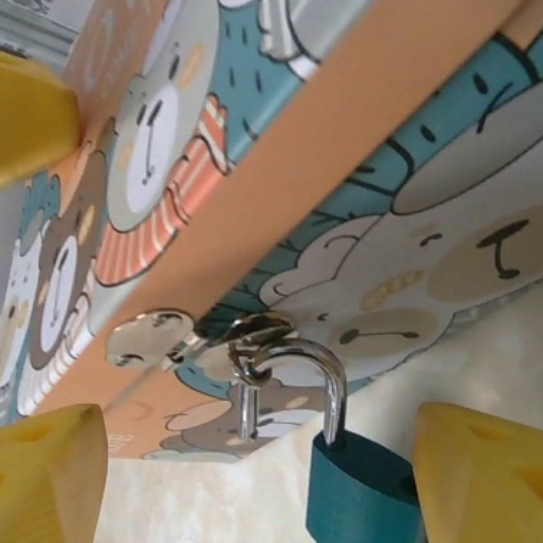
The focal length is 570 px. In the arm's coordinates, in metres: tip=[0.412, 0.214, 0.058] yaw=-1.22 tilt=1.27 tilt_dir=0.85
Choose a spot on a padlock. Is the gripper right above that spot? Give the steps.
Padlock: pixel (364, 513)
Going straight down, the gripper lands at: (402, 448)
Offset right in the picture ≈ -0.006 m
Offset up in the picture ≈ -0.011 m
Picture right, in the arm's axes = (cos(yaw), sin(yaw)) = (cos(-1.22), sin(-1.22)) = (0.344, -0.939)
Picture up, in the arm's axes = (-sin(yaw), cos(yaw)) = (0.939, 0.344)
Move = offset right × picture right + offset up × picture up = -0.006 × (0.344, -0.939) + (-0.011) × (0.939, 0.344) = (-0.012, 0.002) m
New position = tip + move = (0.412, 0.214) + (-0.012, 0.002) = (0.400, 0.216) m
Length of the move = √((-0.012)² + 0.002²) = 0.012 m
Lined up (within 0.02 m)? 0.012 < 0.02, so yes
